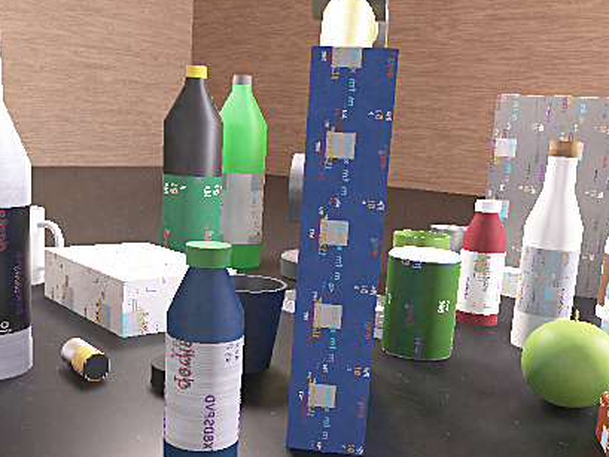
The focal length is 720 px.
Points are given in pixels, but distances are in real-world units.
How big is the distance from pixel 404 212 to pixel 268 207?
0.435 meters

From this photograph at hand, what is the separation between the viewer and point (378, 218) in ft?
1.600

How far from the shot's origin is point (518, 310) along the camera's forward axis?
2.722ft

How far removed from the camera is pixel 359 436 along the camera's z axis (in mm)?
508

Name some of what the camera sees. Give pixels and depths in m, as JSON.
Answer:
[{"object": "battery", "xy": [85, 359], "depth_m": 0.610}, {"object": "box", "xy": [116, 285], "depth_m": 0.756}, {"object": "bottle", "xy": [243, 174], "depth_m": 1.168}]

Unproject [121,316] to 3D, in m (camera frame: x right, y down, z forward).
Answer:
(-0.194, 0.093, 0.752)

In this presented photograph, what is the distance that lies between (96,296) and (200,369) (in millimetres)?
379

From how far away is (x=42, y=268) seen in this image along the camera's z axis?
3.179ft

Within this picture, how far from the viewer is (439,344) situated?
2.432 feet

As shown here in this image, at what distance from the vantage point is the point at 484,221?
2.976 feet

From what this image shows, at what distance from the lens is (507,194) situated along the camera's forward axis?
116.2 centimetres

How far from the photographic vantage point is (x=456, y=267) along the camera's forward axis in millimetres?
739

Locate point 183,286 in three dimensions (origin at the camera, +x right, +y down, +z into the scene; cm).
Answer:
(-7.8, 3.8, 46.5)
